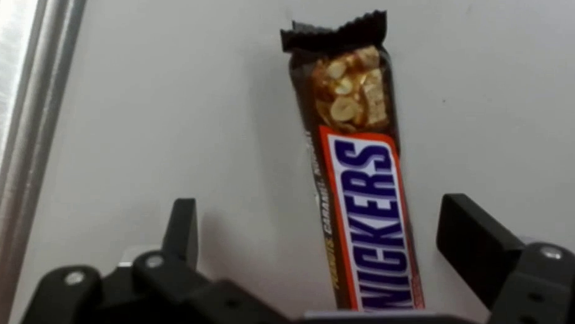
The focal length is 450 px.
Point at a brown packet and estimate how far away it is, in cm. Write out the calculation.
Pixel: (340, 61)
Opposite edges: (313, 171), (398, 159)
Size in the image = √((398 - 313)² + (171 - 159)²) = 86 px
Real size ≈ 2.8 cm
Depth = focal length · real size / size in the image = 450 · 2.8 / 86 = 14.7 cm
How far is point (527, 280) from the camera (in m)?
0.10
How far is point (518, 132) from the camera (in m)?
0.17
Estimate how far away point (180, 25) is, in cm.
15.9
